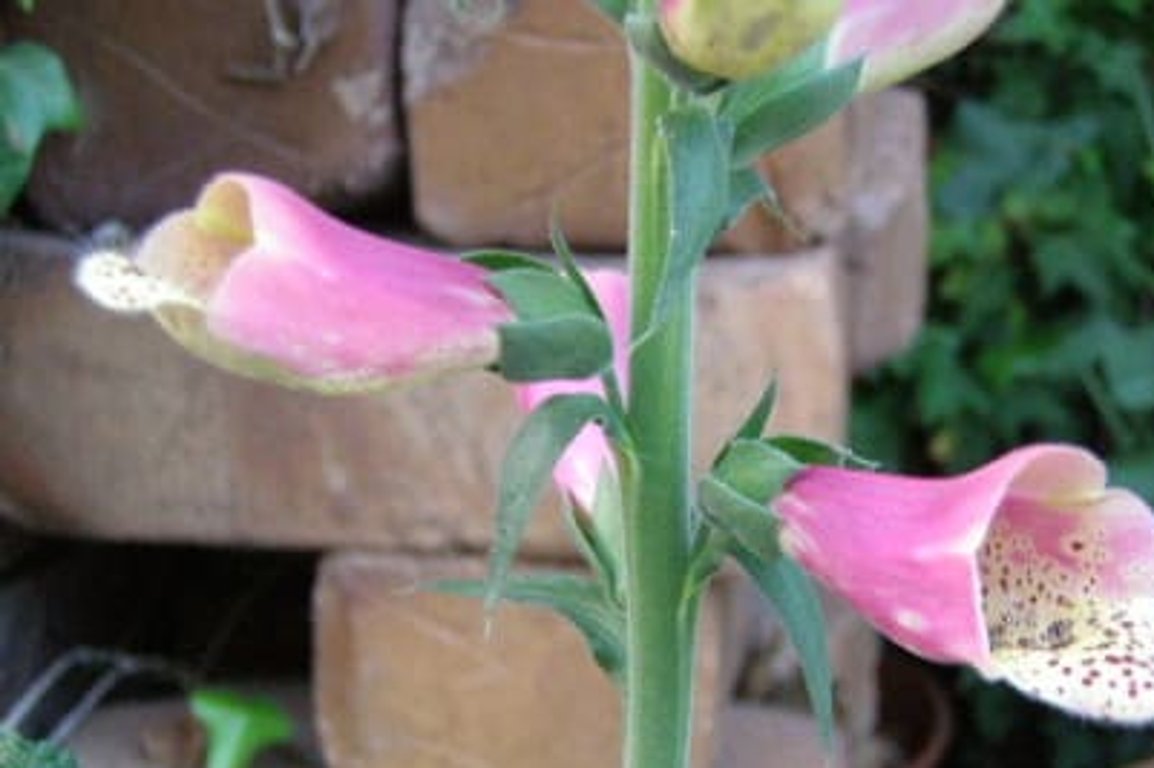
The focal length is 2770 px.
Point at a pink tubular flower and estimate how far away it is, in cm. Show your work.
Location: (300, 294)
Edges: (82, 260), (496, 335)
Span in pixels = sqrt((496 - 82)**2 + (335 - 260)**2) = 421 px
Physical span ~ 5.0 cm
Depth = focal length * physical span / span in pixels = 2770 * 5.0 / 421 = 32.9 cm
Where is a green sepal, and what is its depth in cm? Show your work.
Location: (692, 194)
Edges: (657, 323), (703, 107)
Span in pixels = sqrt((703 - 657)**2 + (323 - 107)**2) = 221 px
Physical span ~ 2.6 cm
Depth = focal length * physical span / span in pixels = 2770 * 2.6 / 221 = 32.6 cm
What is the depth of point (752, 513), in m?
0.338
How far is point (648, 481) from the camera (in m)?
0.349
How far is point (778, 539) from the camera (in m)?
0.339
